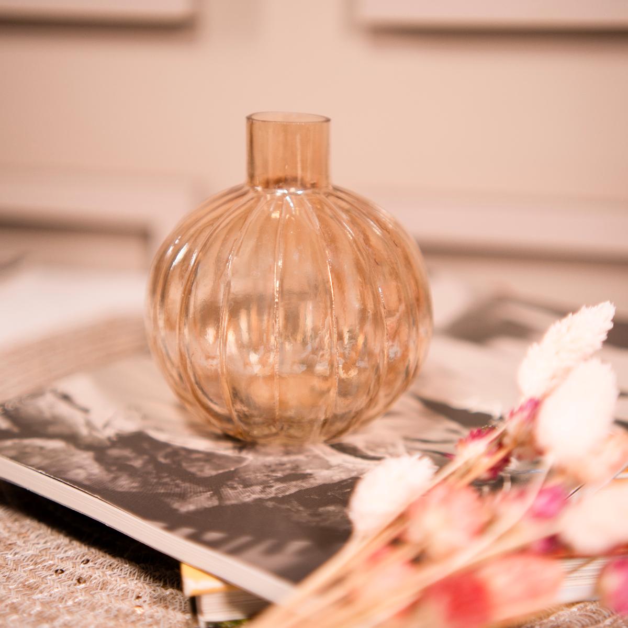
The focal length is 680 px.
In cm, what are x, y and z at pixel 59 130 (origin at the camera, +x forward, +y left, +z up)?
(65, 24, 17)

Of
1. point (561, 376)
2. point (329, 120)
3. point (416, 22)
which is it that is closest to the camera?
point (561, 376)

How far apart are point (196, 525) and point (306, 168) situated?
0.16m

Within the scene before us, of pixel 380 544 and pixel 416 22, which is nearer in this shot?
pixel 380 544

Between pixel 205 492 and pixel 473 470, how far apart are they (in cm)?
11

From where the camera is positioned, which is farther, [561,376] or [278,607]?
[561,376]

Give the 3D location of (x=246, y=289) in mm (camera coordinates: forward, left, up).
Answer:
(278, 28, 10)

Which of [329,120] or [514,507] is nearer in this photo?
[514,507]

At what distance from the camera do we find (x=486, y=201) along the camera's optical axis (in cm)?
57

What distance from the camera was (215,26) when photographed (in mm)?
576

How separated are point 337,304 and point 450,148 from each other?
0.35m

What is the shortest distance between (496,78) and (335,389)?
0.38 metres

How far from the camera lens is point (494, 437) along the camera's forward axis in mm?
241

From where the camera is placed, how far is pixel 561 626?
9.4 inches

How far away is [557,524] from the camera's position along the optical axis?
204 mm

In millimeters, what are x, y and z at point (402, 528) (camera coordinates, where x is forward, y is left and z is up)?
(217, -28, -69)

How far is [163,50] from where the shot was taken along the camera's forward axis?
60 cm

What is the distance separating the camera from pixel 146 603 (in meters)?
0.25

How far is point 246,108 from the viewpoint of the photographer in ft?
1.95

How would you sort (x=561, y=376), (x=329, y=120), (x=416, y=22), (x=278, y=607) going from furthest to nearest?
(x=416, y=22) > (x=329, y=120) > (x=561, y=376) > (x=278, y=607)

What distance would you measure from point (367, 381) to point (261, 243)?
74 mm

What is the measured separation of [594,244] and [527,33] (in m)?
0.18

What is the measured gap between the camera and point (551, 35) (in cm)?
53
